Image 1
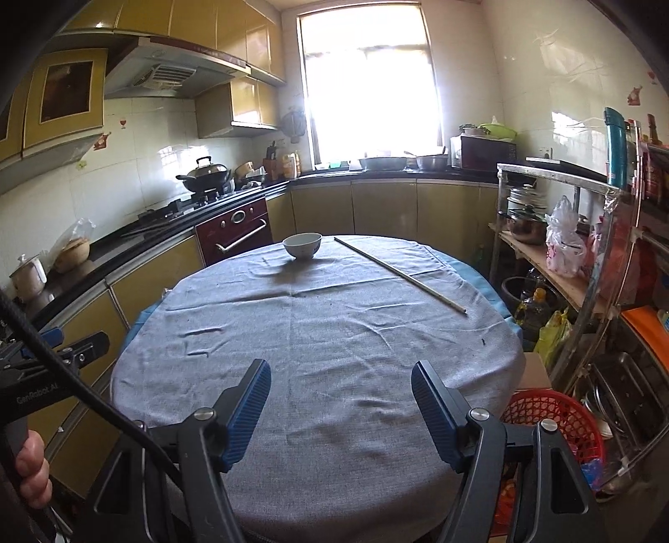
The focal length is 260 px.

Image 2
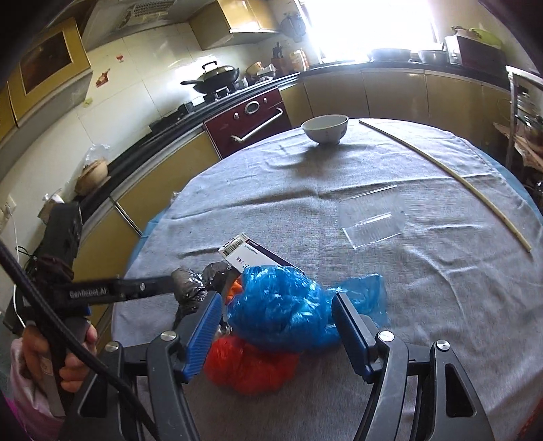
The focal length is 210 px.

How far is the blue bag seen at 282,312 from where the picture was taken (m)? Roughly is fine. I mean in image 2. 0.13
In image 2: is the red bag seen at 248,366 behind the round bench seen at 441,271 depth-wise no
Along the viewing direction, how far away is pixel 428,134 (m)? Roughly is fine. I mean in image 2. 0.37
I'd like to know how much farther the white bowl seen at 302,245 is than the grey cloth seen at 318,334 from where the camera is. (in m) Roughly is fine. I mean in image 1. 0.26
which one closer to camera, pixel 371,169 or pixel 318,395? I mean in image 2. pixel 318,395
